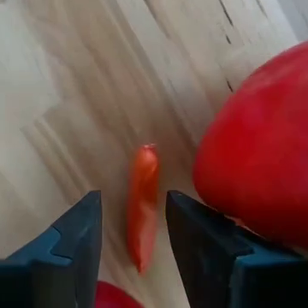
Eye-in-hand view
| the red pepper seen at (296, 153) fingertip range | 5.9 cm. |
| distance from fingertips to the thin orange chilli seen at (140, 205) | 0.6 cm. |
